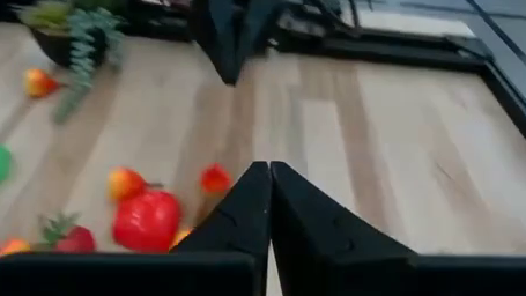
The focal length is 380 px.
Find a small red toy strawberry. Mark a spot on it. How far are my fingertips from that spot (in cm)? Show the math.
Where the fingertips would meet: at (270, 175), depth ~ 10.9 cm
Small red toy strawberry: at (67, 237), depth ~ 28.1 cm
Forward = object depth - fingertip depth = 28.1 - 10.9 = 17.2 cm
Right of the fingertips ~ -13.6 cm
Down from the fingertips ~ 7.6 cm
Total distance = sqrt(forward**2 + right**2 + down**2) = sqrt(17.2**2 + (-13.6)**2 + 7.6**2) = 23.2 cm
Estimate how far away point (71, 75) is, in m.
0.474
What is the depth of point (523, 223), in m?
0.356
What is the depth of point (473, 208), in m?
0.365
